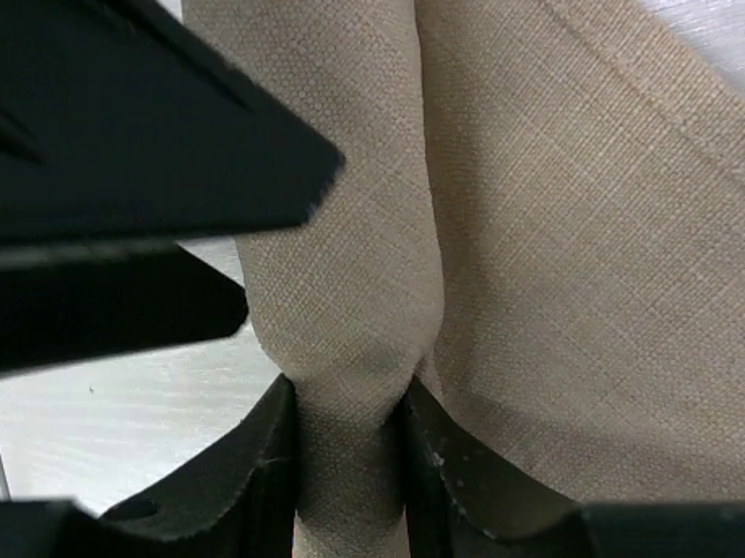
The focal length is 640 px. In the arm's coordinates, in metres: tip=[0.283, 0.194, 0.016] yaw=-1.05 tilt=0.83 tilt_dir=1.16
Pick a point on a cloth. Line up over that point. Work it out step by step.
Cloth: at (625, 276)
Spot straight below the gripper: (375, 380)
Offset right in the picture ≈ 0.057 m
Offset up in the picture ≈ 0.033 m
Picture right, in the arm's axes = (cos(yaw), sin(yaw)) = (cos(-1.05), sin(-1.05)) = (0.498, -0.867)
Picture up, in the arm's axes = (-sin(yaw), cos(yaw)) = (0.867, 0.498)
Move = offset right × picture right + offset up × picture up = 0.057 × (0.498, -0.867) + 0.033 × (0.867, 0.498) = (0.057, -0.033) m
Goal = tip + move = (0.283, 0.194) + (0.057, -0.033) = (0.340, 0.161) m
Distance to move = √(0.057² + (-0.033)²) = 0.066 m
Lined up already (within 0.02 m)? 0.066 ≥ 0.02, so no
